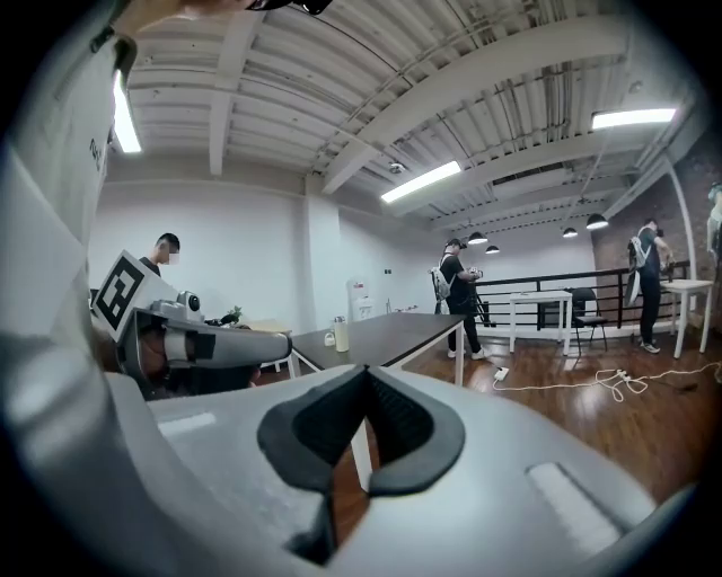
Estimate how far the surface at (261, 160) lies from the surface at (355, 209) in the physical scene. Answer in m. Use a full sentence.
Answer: The real-world distance between the surface at (355, 209) and the surface at (261, 160) is approximately 1.7 m.
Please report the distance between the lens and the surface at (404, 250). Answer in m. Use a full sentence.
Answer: The distance from the camera to the surface at (404, 250) is 3.8 m.
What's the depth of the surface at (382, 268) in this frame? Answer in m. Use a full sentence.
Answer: The estimated depth of the surface at (382, 268) from the camera is 3.4 m.
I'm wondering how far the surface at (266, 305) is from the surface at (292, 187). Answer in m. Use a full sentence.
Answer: A straight line from the surface at (292, 187) to the surface at (266, 305) would be 1.7 m long.
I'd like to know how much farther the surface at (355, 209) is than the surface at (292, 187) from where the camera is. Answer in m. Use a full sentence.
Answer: How much farther the surface at (355, 209) is than the surface at (292, 187) from the camera: 0.7 m.
